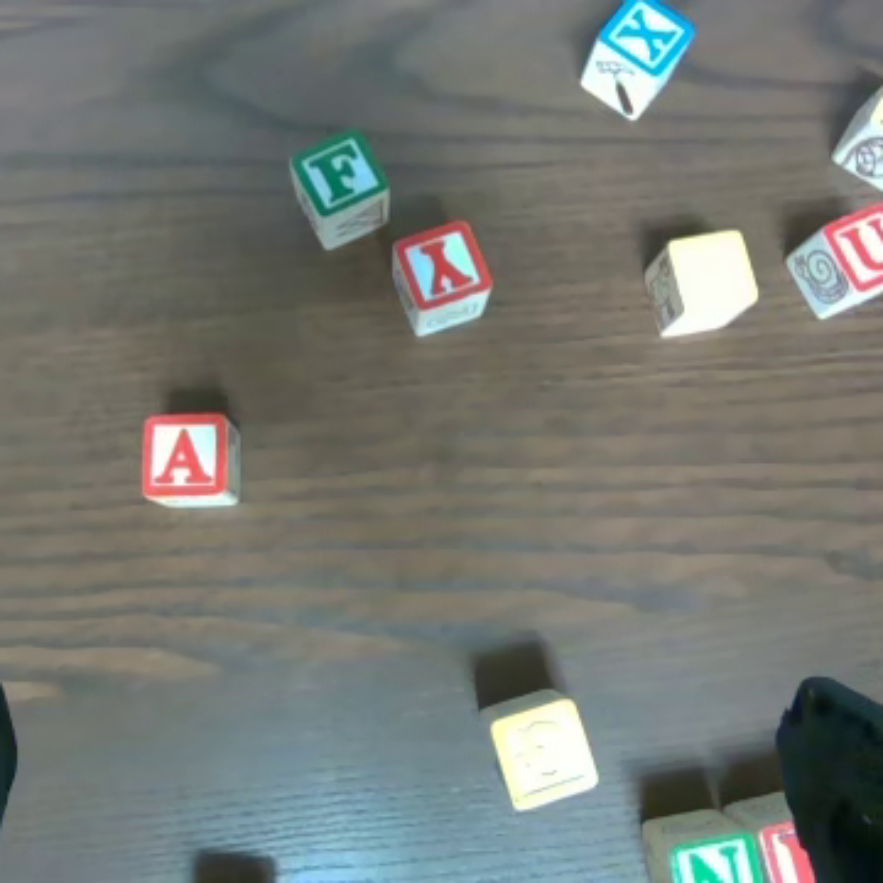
<question>Scanning this photo from bottom to top, which of the red-lettered cube at (192,464) or the green-faced cube at (339,175) do you reach last?</question>
<answer>the green-faced cube</answer>
<question>Ranked by vertical place in the image, with rank 1 nearest the top edge, which of the red-lettered cube at (192,464) or the green-faced cube at (339,175) has the lower-numbered rank?</question>
<answer>the green-faced cube</answer>
<question>For a person facing the camera, which one is on their right, the green-faced cube at (339,175) or the yellow-faced cube at (535,722)?</question>
<answer>the green-faced cube</answer>
<question>Which way, leftward or rightward in the camera's view, must the green-faced cube at (339,175) be slid to knock into the yellow-faced cube at (535,722)?</question>
<answer>rightward</answer>
